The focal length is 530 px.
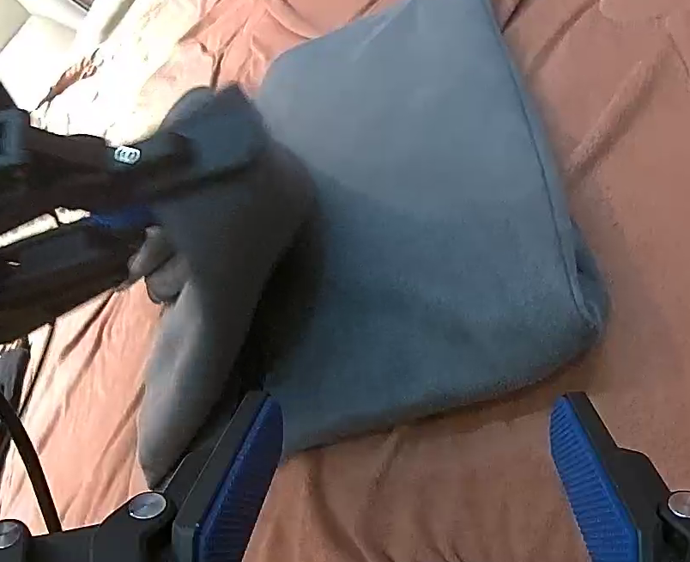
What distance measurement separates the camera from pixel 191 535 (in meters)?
0.076

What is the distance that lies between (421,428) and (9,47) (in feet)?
6.329

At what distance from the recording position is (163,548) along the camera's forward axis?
0.254 ft

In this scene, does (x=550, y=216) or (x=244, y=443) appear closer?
(x=244, y=443)

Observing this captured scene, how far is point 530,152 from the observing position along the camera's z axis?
0.732ft

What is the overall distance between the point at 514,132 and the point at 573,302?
90 millimetres

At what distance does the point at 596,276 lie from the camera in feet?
0.626

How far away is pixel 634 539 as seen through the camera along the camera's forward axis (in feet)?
0.224

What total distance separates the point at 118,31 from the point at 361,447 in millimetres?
1262

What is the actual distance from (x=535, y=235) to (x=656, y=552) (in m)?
0.155

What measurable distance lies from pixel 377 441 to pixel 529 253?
10.5cm

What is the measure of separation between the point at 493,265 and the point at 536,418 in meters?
0.063

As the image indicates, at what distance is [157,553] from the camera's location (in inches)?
2.97

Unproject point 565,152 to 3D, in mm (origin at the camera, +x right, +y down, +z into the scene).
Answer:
(99, -58, 228)

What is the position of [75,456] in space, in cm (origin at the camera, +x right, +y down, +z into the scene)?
(-26.7, 17.1, 46.8)

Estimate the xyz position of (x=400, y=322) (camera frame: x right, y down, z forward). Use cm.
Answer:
(2.3, 1.8, 23.3)

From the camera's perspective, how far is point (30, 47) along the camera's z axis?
5.082 feet

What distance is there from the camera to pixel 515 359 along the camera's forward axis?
0.193 meters

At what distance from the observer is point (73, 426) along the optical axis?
1.624 ft
